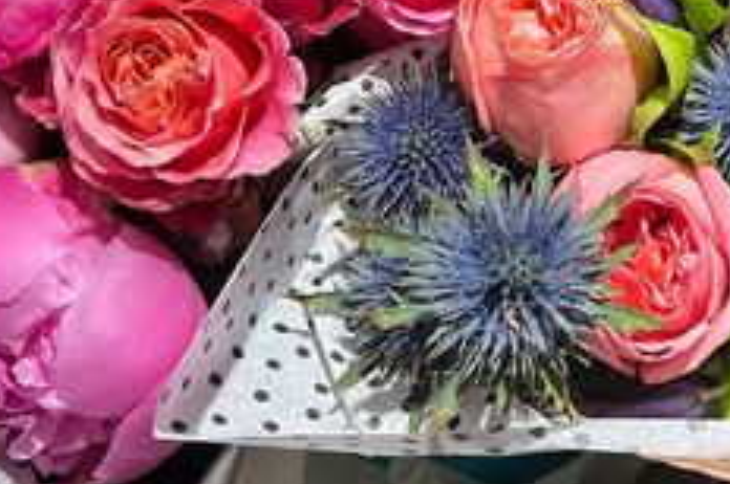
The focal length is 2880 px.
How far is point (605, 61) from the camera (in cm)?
82.0
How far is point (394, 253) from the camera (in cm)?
81.7
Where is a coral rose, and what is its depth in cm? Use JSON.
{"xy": [177, 86], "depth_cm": 81.4}
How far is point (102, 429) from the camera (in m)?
0.84
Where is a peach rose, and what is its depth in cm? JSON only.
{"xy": [671, 259], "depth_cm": 81.4}
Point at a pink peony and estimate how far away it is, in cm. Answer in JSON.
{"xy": [17, 319], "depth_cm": 81.0}
